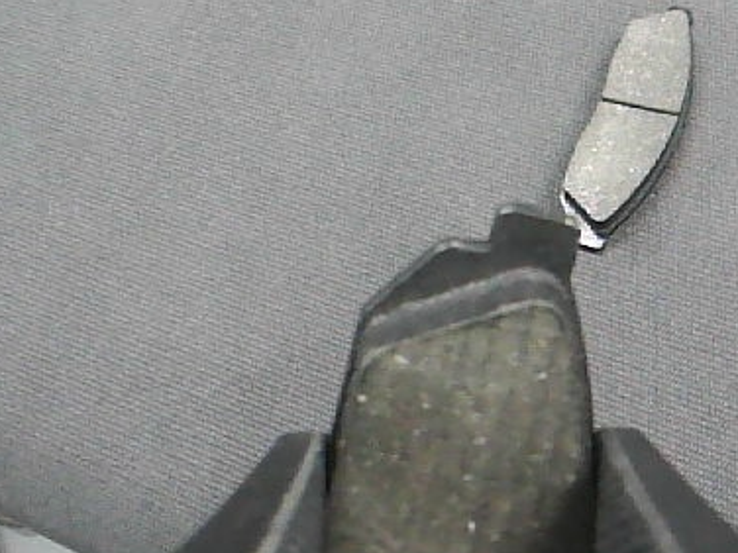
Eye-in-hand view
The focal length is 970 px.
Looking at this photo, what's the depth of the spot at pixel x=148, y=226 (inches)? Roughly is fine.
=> 17
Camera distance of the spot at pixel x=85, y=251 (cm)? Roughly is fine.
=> 44
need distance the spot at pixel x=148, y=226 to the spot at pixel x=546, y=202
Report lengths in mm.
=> 174
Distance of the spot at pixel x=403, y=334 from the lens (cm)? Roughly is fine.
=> 12
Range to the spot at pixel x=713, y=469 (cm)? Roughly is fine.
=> 34
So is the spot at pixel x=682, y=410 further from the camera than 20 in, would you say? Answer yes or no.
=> no
